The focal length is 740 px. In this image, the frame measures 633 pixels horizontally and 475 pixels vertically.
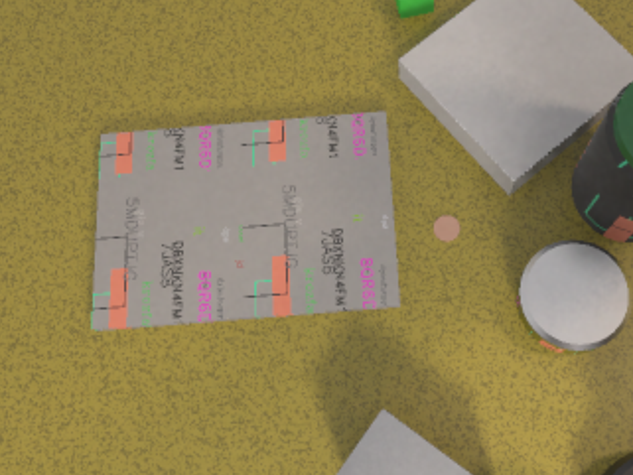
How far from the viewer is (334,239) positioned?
0.60m

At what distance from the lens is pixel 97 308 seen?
0.62 metres

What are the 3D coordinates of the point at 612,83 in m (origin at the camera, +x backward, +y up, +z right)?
(-0.574, 0.125, 0.241)

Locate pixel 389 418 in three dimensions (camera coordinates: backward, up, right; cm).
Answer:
(-52.4, -12.8, 5.2)

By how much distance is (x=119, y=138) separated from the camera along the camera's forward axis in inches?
25.70

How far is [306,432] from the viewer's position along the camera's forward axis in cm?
57.8

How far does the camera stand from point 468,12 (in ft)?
2.00

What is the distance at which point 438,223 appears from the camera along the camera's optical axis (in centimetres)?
60.2

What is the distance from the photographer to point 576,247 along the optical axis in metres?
0.55

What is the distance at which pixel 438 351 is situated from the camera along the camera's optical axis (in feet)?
1.90

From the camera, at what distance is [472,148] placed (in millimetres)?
599

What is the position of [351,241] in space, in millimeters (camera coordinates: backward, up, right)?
(-601, -3, 30)
